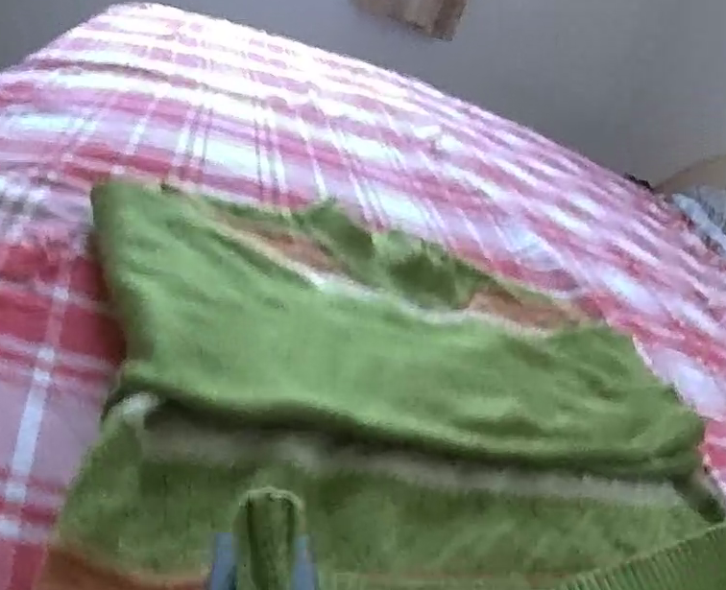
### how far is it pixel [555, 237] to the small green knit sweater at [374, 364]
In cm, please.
49.5

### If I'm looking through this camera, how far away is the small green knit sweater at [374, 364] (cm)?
29.5

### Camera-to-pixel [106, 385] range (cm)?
22.2

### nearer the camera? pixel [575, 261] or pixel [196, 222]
pixel [196, 222]

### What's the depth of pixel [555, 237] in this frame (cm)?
71.4

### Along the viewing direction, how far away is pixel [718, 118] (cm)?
194.3

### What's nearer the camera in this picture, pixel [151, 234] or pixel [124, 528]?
pixel [124, 528]

